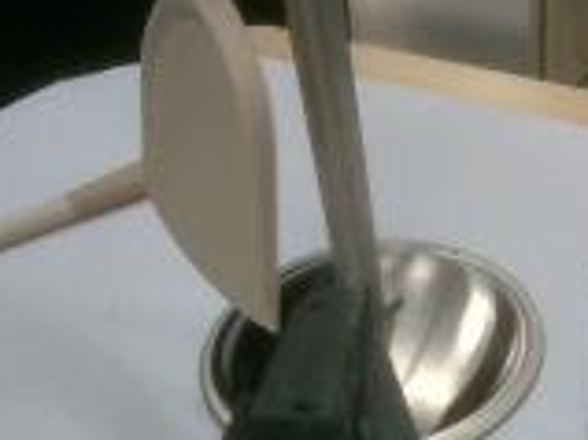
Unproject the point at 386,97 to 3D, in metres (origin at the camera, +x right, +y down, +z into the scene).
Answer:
(0.065, -0.082, 0.555)

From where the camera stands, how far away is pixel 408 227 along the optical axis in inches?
16.58

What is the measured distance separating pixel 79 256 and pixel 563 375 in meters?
0.257

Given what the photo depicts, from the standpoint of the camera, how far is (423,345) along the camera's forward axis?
335mm

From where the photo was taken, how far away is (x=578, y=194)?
0.424 m

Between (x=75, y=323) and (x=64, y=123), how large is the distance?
219 mm

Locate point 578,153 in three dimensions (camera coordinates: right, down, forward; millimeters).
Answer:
(169, -40, 461)

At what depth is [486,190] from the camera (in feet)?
1.445

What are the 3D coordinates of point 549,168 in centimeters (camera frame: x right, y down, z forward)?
(14.7, -3.0, 45.0)

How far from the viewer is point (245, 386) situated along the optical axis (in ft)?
1.072

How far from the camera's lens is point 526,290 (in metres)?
0.363

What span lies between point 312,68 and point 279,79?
1.078ft

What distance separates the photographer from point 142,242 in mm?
443

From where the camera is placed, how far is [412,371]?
324mm

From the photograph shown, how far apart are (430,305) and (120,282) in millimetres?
158

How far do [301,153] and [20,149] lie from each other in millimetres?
183

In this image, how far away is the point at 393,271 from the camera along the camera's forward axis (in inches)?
14.77

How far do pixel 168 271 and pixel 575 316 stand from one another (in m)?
0.200
